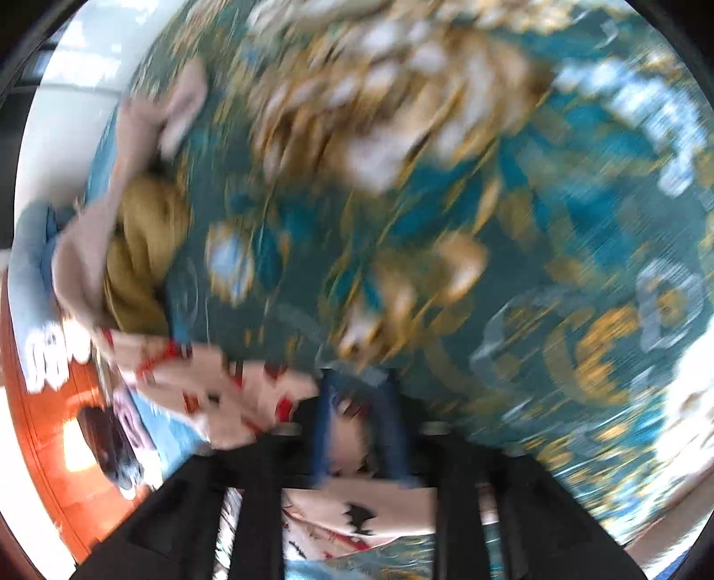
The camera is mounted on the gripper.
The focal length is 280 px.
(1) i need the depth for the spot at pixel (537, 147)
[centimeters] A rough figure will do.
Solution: 11 centimeters
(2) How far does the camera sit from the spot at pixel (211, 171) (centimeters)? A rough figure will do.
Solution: 22 centimeters
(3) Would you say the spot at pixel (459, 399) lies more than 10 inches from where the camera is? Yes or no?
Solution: no
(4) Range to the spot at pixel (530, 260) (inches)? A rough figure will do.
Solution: 5 inches
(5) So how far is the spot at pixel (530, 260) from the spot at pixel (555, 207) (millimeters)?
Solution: 34 millimeters
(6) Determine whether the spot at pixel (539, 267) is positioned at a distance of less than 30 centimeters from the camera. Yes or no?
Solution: yes
